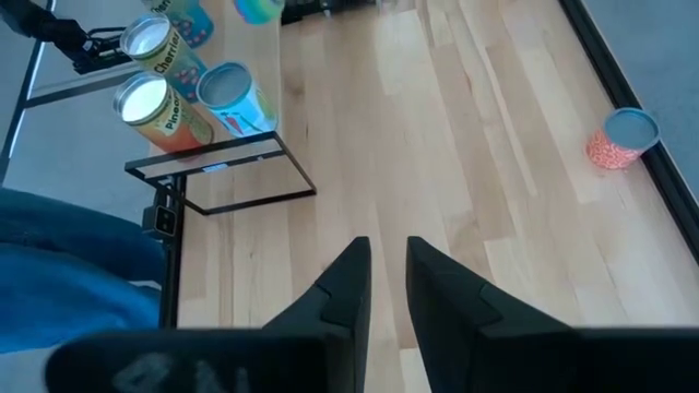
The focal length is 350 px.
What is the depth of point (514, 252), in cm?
48.2
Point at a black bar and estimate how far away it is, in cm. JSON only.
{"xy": [666, 176], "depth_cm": 46.6}
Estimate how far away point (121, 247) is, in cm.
100.4
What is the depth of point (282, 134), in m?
0.458
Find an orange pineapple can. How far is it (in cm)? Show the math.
Location: (151, 107)
Edges: (144, 134), (181, 97)
Span in the image = sqrt((181 - 144)^2 + (134 - 97)^2) = 52 px
True span: about 5.9 cm
Depth = focal length * true span / span in the image = 350 * 5.9 / 52 = 39.7 cm
